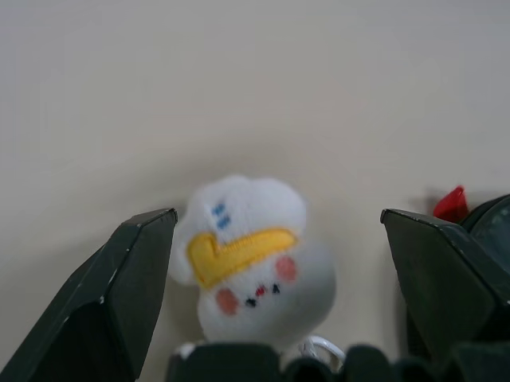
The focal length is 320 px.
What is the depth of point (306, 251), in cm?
11.5
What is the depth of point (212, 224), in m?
0.113
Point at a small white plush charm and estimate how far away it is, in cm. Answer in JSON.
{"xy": [266, 282], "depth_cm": 10.4}
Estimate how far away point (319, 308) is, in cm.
11.1
